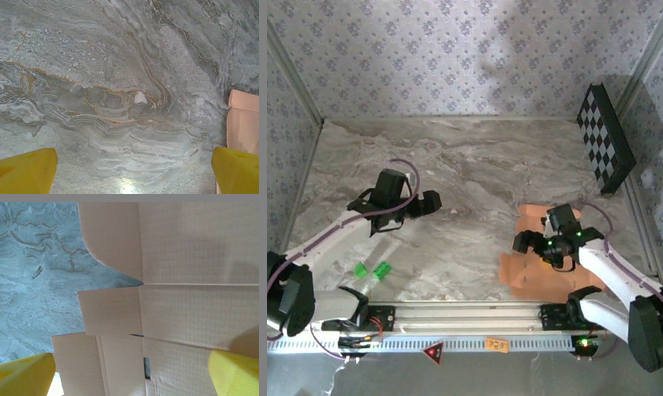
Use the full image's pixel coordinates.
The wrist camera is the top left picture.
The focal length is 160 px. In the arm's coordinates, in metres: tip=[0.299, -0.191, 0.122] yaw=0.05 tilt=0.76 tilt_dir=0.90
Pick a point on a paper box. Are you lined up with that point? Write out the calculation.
Paper box: at (243, 122)
Spot straight below the gripper: (84, 135)
Gap right in the image ≈ 0.374 m
Gap up in the image ≈ 0.002 m
Image right, in the arm's axes = (cos(yaw), sin(yaw)) = (cos(0.05), sin(0.05)) = (0.999, 0.050)
Image up, in the arm's axes = (-sin(yaw), cos(yaw)) = (-0.050, 0.999)
Move = gap right × image right + gap up × image up = 0.374 × (0.999, 0.050) + 0.002 × (-0.050, 0.999) = (0.374, 0.021) m
Target = tip + move = (0.299, -0.191) + (0.374, 0.021) = (0.673, -0.170) m
Length of the move = √(0.374² + 0.021²) = 0.375 m
Lined up (within 0.02 m)? 0.375 ≥ 0.02, so no
